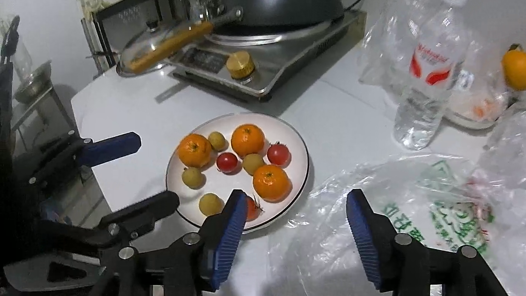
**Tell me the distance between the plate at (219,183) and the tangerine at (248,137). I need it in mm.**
~69 millimetres.

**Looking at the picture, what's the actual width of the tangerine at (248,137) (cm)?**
~4.3 centimetres.

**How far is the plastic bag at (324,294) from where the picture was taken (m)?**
~0.182 metres.

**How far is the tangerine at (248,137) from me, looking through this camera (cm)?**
~27.8 centimetres.

